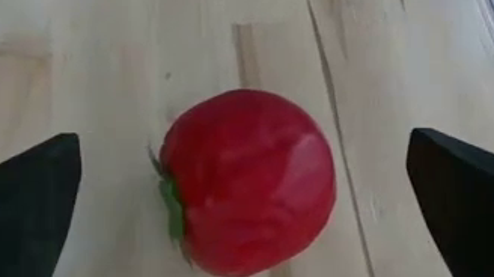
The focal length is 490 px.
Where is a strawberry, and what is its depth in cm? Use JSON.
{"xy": [247, 181], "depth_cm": 15.6}
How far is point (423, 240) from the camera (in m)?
0.221
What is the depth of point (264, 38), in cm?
24.9
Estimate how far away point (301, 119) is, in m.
0.172
